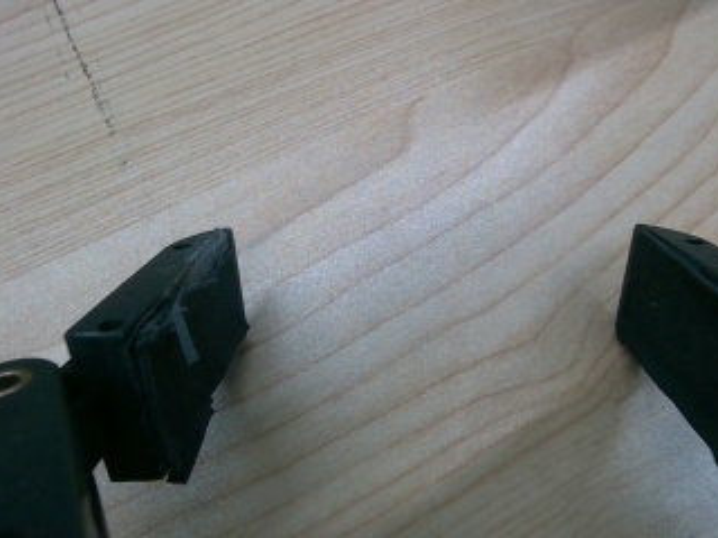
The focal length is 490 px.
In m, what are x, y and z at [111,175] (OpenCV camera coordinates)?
(-0.061, -0.023, 0.125)

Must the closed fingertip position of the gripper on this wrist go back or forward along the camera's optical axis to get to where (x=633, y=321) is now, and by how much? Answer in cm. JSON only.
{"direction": "back", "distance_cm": 2.0}

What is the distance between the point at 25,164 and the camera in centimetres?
12.7

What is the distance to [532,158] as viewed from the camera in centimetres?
12.0

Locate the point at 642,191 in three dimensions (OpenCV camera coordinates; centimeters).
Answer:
(7.0, -1.9, 11.4)

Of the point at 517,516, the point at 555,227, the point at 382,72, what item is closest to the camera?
the point at 517,516

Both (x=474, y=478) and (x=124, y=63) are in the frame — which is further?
(x=124, y=63)

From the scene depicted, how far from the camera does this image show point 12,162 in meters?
0.128

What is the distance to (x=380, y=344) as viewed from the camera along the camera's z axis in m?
0.103

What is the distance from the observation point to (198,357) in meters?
0.076

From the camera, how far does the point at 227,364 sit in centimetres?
9.6

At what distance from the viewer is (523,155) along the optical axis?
12.0cm

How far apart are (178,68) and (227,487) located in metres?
0.109

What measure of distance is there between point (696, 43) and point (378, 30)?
93 mm

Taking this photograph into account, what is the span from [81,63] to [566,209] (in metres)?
0.136

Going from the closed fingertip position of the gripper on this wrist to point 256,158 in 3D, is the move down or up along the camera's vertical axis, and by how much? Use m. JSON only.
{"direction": "up", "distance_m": 0.023}

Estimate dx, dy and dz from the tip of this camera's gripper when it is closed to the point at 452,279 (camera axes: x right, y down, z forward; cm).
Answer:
(0.7, 0.7, 0.1)

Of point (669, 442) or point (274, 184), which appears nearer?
point (669, 442)

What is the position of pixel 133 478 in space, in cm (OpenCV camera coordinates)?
(-3.1, 2.9, 6.9)

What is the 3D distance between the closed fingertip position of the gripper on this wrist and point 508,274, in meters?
0.021

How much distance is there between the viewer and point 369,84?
0.435 feet

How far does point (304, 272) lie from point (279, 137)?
0.127 feet

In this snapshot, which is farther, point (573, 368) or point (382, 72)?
point (382, 72)

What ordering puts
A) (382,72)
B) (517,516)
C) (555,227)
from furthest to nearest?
(382,72)
(555,227)
(517,516)

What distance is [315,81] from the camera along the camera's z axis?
0.439 feet

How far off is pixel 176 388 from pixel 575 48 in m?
0.135

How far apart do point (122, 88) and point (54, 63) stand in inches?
0.88
